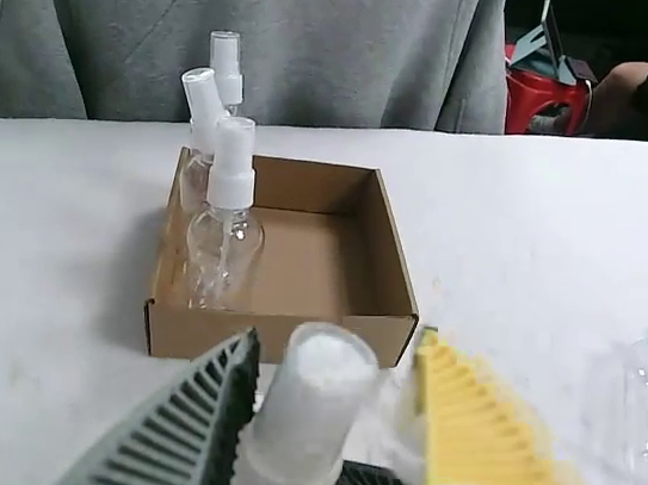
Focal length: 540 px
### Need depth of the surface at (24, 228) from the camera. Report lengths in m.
approx. 0.374m

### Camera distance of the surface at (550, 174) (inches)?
approx. 21.5in

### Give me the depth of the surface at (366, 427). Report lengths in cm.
approx. 31.8cm

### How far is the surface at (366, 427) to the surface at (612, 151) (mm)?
approx. 458mm

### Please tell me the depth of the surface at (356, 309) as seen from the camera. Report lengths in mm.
approx. 381mm

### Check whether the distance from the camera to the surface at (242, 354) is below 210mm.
yes

